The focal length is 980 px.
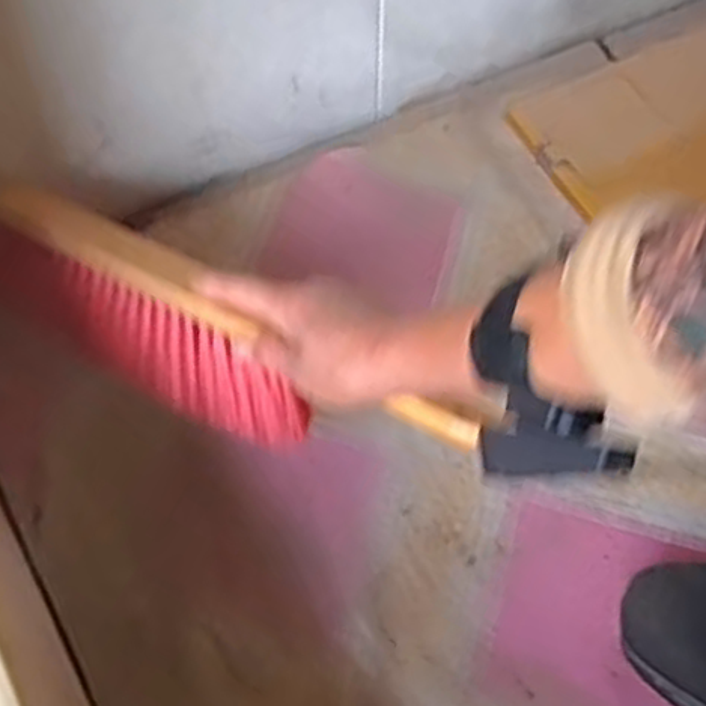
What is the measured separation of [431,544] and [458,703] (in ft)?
0.36

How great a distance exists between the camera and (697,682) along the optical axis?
1.877 feet

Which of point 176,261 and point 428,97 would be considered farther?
point 428,97

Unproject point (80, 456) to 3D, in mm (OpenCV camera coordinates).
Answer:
(-191, 73, 695)

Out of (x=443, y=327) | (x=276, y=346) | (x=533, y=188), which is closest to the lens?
(x=443, y=327)

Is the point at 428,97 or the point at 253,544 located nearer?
the point at 253,544

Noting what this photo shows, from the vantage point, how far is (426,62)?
0.84 meters

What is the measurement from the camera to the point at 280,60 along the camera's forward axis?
77.0 centimetres

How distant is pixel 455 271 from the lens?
814 mm

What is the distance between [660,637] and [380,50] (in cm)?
50.3

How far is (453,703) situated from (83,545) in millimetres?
271

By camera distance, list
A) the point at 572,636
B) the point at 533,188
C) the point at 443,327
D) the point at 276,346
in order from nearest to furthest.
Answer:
the point at 443,327 < the point at 276,346 < the point at 572,636 < the point at 533,188

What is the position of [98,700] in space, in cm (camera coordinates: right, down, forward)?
(-16.0, 21.9, 61.5)

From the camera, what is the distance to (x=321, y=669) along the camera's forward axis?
2.062 ft

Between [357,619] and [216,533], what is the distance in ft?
0.38

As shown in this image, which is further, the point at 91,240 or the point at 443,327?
the point at 91,240

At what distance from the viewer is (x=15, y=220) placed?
2.202ft

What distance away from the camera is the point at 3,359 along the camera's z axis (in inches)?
28.19

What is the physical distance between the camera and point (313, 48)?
773 mm

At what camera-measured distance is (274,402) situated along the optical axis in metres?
0.61

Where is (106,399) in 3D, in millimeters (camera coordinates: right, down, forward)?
(-176, 34, 707)

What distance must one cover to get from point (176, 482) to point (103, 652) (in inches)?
4.93

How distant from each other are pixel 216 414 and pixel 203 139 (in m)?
0.27
